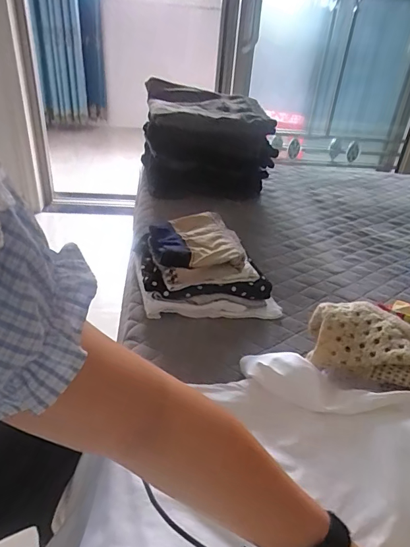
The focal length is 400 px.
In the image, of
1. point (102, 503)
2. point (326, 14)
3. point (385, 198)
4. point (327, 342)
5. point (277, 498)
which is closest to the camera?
point (277, 498)

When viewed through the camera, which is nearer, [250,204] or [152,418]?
[152,418]

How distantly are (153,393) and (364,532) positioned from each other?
0.313 m

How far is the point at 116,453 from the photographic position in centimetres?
28.0

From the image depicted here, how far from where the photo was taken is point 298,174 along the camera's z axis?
4.914 ft

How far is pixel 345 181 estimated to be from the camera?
4.689 feet

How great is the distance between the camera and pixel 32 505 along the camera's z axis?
533mm

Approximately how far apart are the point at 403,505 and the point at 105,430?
34.6 cm

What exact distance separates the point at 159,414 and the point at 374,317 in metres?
0.401

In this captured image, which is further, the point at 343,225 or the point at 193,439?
the point at 343,225

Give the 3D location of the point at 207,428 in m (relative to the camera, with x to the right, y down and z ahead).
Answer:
(0.002, 0.117, 0.300)

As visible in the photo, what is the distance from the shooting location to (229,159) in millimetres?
1111

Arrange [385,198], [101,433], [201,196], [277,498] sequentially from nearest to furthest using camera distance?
[101,433], [277,498], [201,196], [385,198]

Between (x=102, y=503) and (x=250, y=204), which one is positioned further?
(x=250, y=204)

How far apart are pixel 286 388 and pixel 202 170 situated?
77.9 centimetres

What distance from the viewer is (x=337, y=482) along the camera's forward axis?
0.465 m

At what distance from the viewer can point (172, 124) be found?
109.6 cm

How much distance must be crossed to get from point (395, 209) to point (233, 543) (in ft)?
3.657

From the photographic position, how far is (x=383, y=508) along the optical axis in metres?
0.428

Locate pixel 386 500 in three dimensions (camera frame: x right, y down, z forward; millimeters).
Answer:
(197, 246, 431)

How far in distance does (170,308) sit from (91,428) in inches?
16.72

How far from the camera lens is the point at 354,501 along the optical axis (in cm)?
44.6

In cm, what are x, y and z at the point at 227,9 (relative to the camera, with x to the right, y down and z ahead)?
(12.2, -141.5, 213.6)
